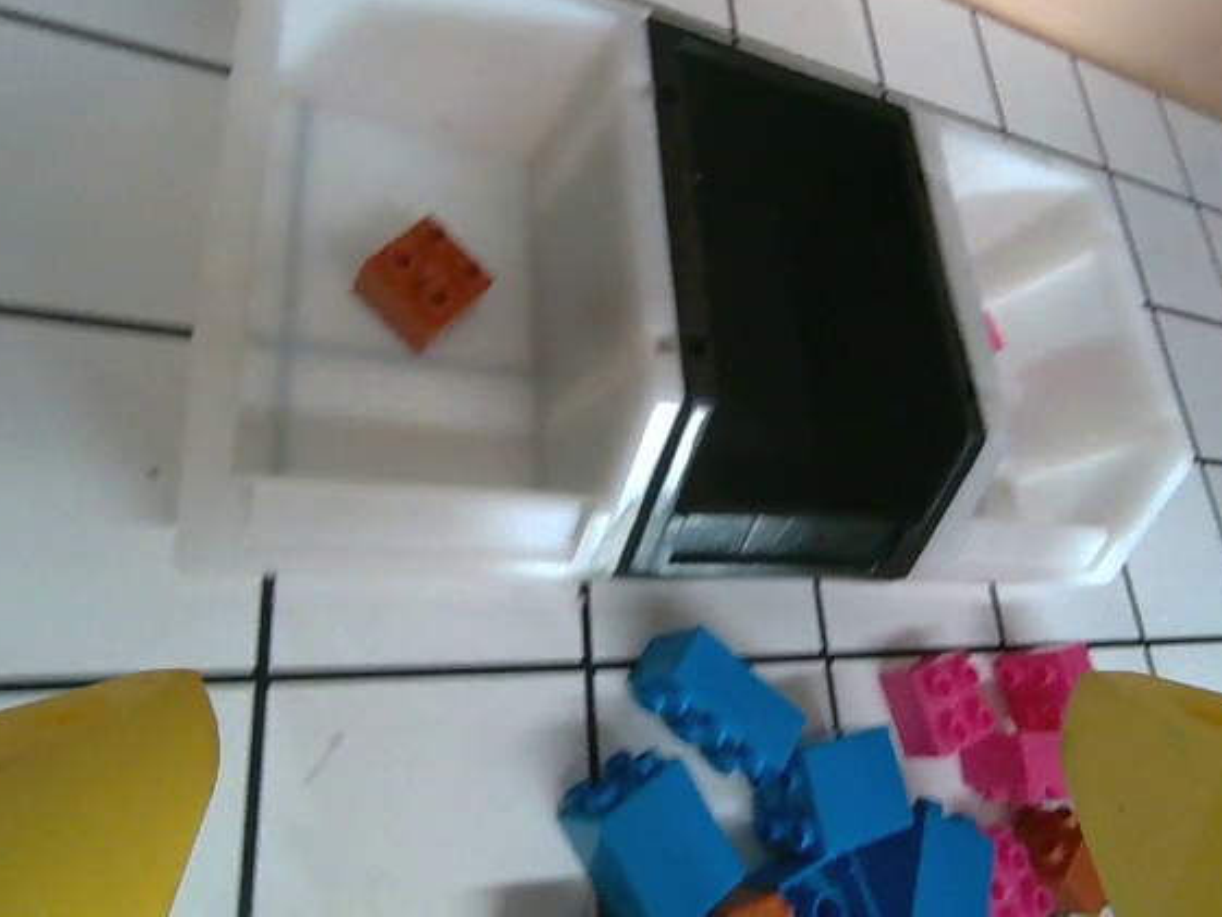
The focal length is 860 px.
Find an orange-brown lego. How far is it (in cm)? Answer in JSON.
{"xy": [421, 279], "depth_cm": 27.6}
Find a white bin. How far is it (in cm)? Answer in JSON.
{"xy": [417, 77], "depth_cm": 29.3}
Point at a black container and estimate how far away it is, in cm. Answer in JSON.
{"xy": [828, 436], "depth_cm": 34.8}
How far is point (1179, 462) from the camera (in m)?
0.347
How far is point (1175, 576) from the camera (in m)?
0.447
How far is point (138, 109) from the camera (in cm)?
27.5
